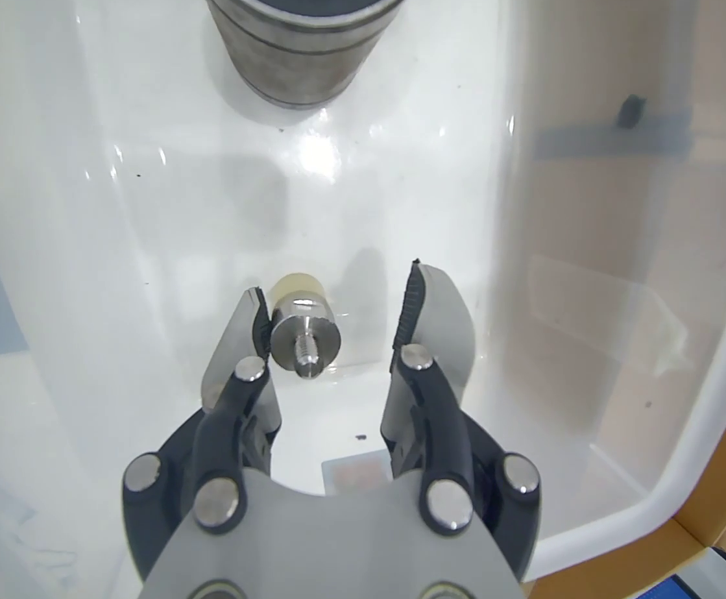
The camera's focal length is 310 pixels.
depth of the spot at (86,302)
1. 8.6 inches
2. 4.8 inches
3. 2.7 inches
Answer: 2
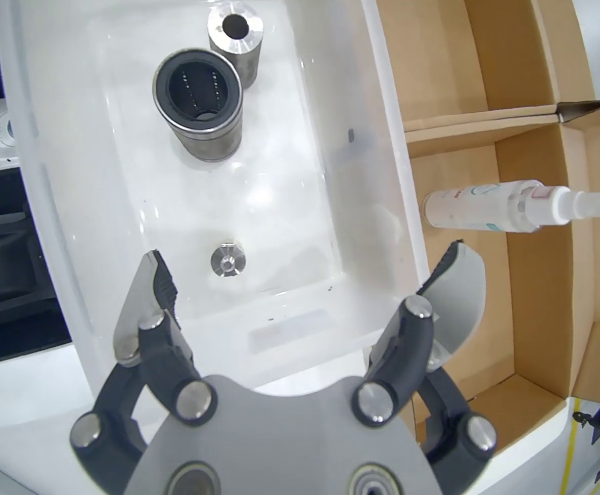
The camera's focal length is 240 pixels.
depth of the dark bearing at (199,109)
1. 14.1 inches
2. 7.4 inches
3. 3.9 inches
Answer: 2
